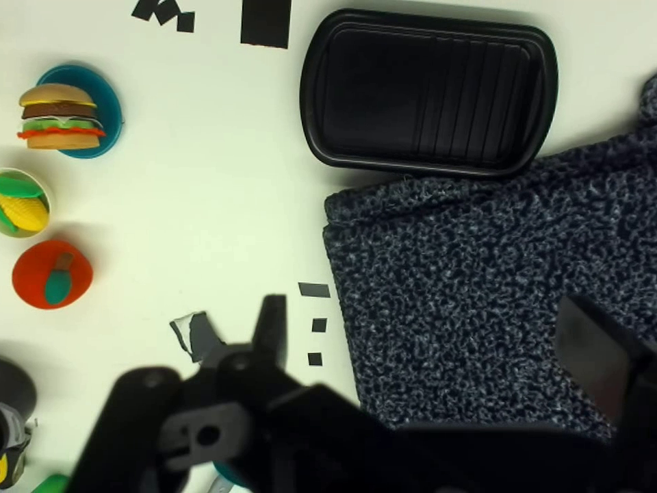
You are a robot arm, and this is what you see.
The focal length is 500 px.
farther of the point at 185,392 and the point at 31,322:
The point at 31,322
camera depth of the point at 165,39:
53 cm
distance between the point at 448,344 and the point at 556,120:
27 cm
the point at 448,344 observed depth:
58 cm
camera depth of the point at 655,42:
52 cm
Euclidean distance the point at 185,392 to the point at 655,42:
60 cm
est. distance the point at 31,322 to the point at 278,20:
50 cm
